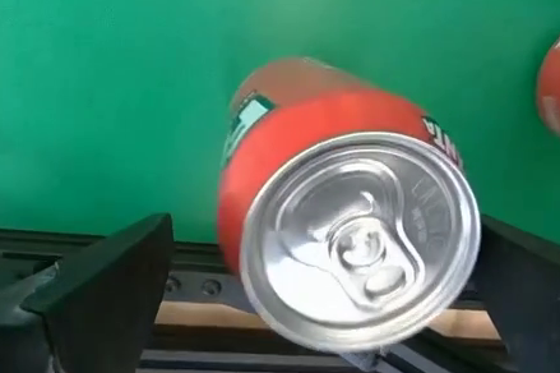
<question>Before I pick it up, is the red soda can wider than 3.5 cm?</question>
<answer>Yes.</answer>
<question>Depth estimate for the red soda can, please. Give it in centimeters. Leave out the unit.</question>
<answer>9.1</answer>
